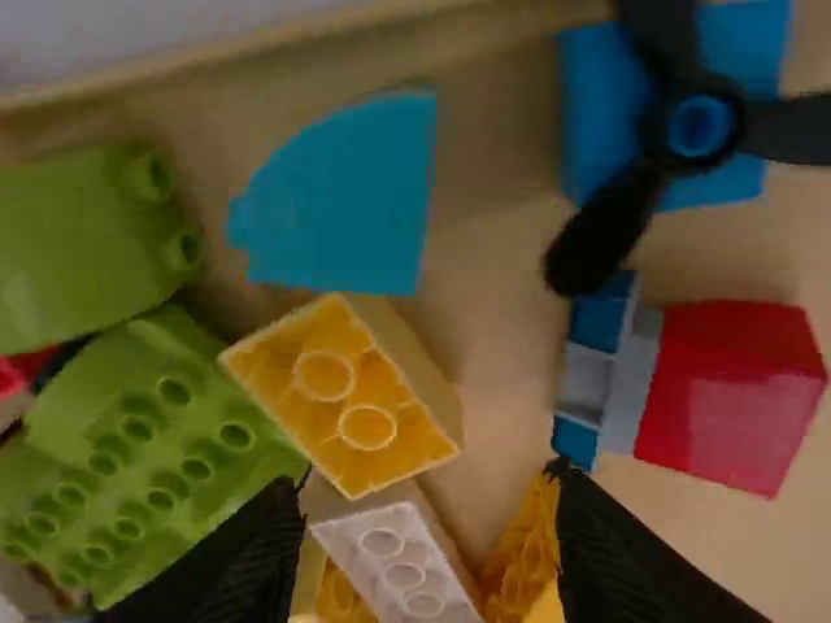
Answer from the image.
Query: Reading the image line by line, starting at the top like a page of text, which of the red block at pixel (727, 396) or the white block at pixel (396, 552) comes later?
Result: the white block
Query: If a printed copy of the photo were rotated by 180 degrees once, where would the red block at pixel (727, 396) be, left or right?
Result: left
Query: If a tracker's offset is estimated x minus true x (rightward positive), and it put the estimate on the red block at pixel (727, 396) when the truth was the yellow two-stud block at pixel (366, 405), is the offset negative or positive?
Result: positive
Query: In a Cartesian frame with y pointing up over the image, would subtracting the y of the white block at pixel (396, 552) from the y of the red block at pixel (727, 396) give a positive or negative number?
Result: positive
